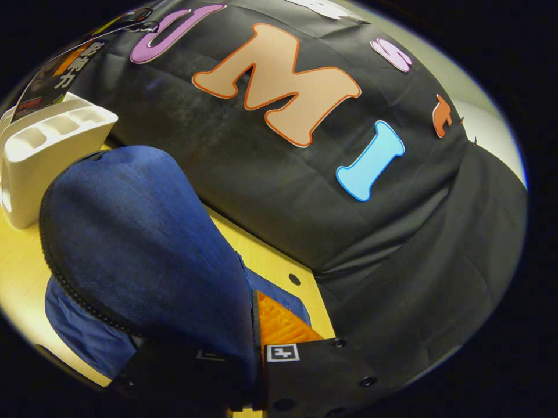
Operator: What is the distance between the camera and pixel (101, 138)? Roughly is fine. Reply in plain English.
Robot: The camera's distance to pixel (101, 138) comes out to 18 centimeters.
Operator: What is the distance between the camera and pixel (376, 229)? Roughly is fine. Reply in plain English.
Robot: The camera's distance to pixel (376, 229) comes out to 62 centimeters.
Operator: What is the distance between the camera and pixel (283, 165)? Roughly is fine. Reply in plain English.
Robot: The camera's distance to pixel (283, 165) comes out to 45 centimeters.
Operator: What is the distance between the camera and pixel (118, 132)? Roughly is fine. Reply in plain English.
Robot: The camera's distance to pixel (118, 132) comes out to 32 centimeters.
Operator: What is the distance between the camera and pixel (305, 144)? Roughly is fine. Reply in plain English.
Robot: The camera's distance to pixel (305, 144) comes out to 44 centimeters.
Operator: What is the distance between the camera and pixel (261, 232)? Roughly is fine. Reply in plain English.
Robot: The camera's distance to pixel (261, 232) comes out to 55 centimeters.
